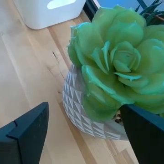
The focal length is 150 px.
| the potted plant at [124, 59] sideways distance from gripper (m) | right by 0.030 |
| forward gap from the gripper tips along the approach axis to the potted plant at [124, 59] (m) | 0.018 |
